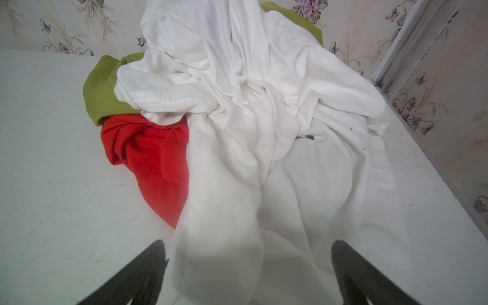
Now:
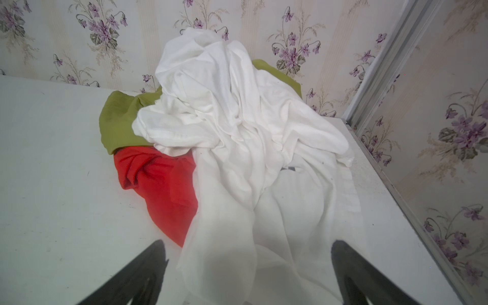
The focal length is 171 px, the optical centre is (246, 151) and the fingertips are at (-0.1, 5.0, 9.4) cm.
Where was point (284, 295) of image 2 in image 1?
[298, 292]
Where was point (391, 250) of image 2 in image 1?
[436, 236]
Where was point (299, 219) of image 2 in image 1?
[320, 199]
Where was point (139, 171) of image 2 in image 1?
[127, 143]
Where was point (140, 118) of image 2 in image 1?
[119, 79]
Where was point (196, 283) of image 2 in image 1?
[181, 283]
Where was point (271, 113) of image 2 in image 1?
[283, 67]
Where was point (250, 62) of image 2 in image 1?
[256, 3]
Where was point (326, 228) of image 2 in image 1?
[355, 209]
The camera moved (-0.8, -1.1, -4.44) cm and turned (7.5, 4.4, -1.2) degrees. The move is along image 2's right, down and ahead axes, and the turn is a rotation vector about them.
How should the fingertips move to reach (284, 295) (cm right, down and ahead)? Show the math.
Match in image 1: (298, 292)
Lens distortion: small
Without the rotation = (298, 292) rotated by (-7.5, -4.4, 1.2) degrees = (286, 332)
Parallax in y = 332 - 295 = 37 px
Pixels from centre = 332 - 151 = 181 px
Depth = (focal length · move down - pixels from centre · move ahead) / parallax = (171 · (-1.1) - 181 · (-4.44)) / 37 = (-188.1 - (-803.64)) / 37 = 615.54 / 37 = 16.6 cm
Right of the camera ≈ 3.6 cm
Down from the camera ≈ 13.1 cm
Offset = (right, down, depth) - fingertips = (3.6, 13.1, 16.6) - (-0.1, 5.0, 9.4) = (3.7, 8.1, 7.2) cm
Would the fingertips close on that exact spot? no
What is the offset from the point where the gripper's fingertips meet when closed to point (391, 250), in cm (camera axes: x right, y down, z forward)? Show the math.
Match in image 1: (436, 236)
Lens distortion: small
Without the rotation = (436, 236) rotated by (-7.5, -4.4, 1.2) degrees = (420, 262)
Parallax in x = 420 - 391 = 29 px
Pixels from centre = 420 - 246 = 174 px
Depth = (focal length · move right - pixels from centre · move ahead) / parallax = (171 · (-0.8) - 174 · (-4.44)) / 29 = (-136.8 - (-772.56)) / 29 = 635.76 / 29 = 21.9 cm
Right of the camera ≈ 18.6 cm
Down from the camera ≈ 12.0 cm
Offset = (right, down, depth) - fingertips = (18.6, 12.0, 21.9) - (-0.1, 5.0, 9.4) = (18.7, 7.0, 12.5) cm
Would the fingertips close on that exact spot? no
